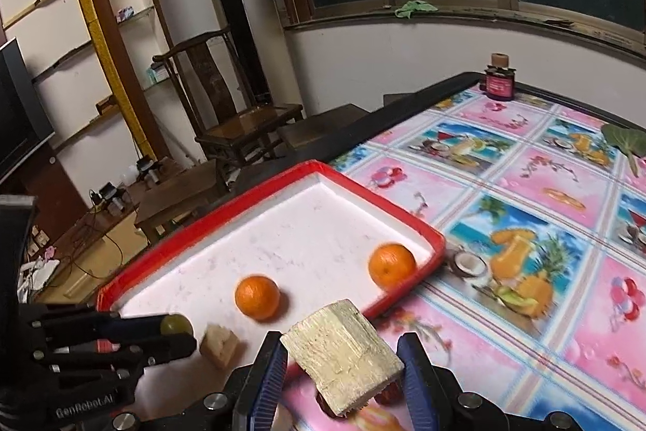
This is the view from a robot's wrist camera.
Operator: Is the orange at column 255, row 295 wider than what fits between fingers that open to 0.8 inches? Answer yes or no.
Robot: Yes.
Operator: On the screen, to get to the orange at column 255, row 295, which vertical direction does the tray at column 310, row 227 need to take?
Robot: Down.
